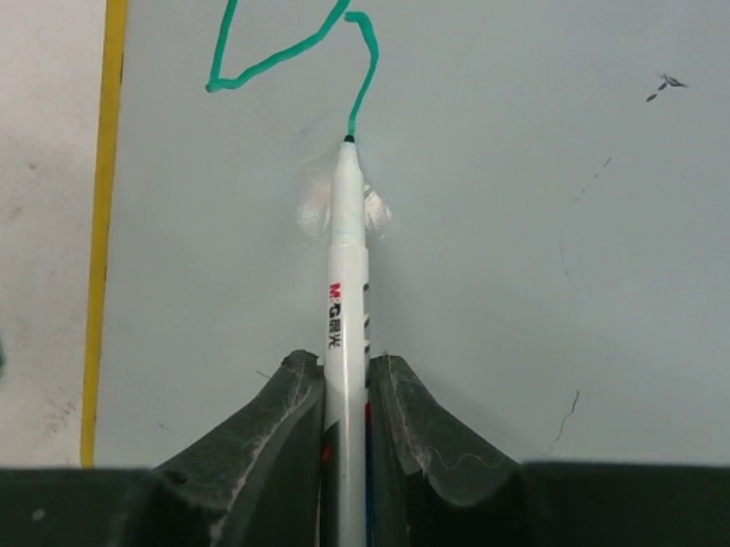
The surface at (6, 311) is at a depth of 31.2 cm.
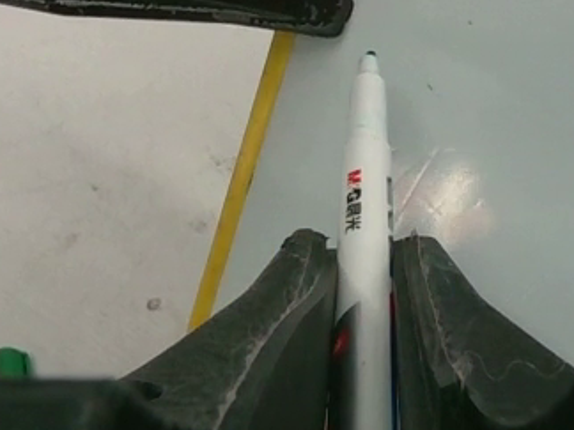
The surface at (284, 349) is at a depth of 8.7 cm.
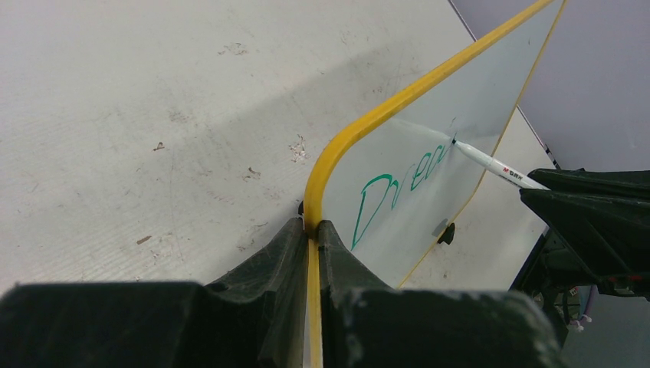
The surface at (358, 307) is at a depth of 3.3 cm.
